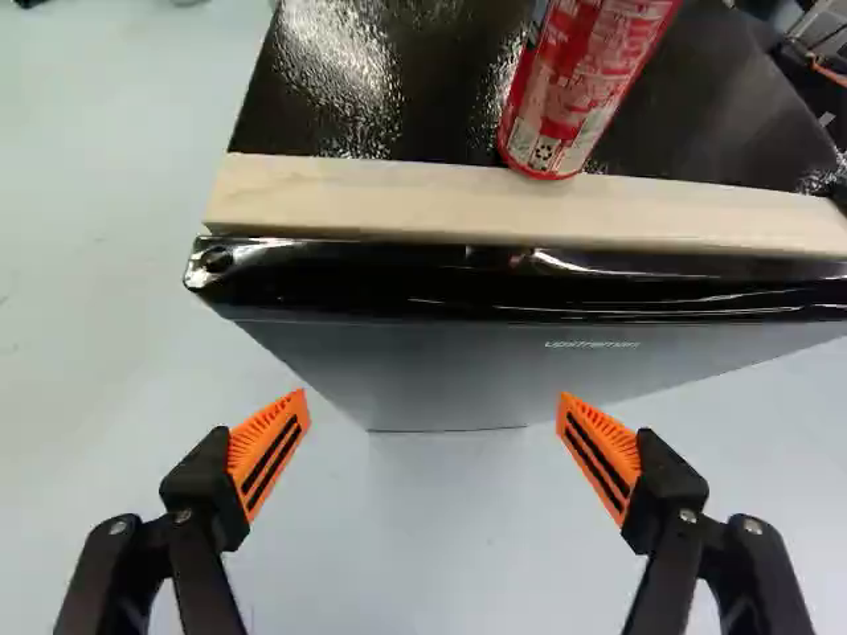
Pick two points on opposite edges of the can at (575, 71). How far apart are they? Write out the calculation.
Real span ≈ 4.8 cm
Edges: (534, 47), (620, 99)
Apparent span = sqrt((620 - 534)^2 + (99 - 47)^2) = 100 px
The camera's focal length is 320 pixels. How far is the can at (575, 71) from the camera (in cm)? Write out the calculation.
Distance from the camera = focal length * real span / apparent span = 320 * 4.8 / 100 = 15.4 cm
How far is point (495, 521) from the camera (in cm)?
80.9
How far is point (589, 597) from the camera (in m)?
0.77
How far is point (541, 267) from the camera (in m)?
0.18
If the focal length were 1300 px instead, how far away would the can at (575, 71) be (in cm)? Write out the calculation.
Distance from the camera = focal length * real span / apparent span = 1300 * 4.8 / 100 = 62.4 cm
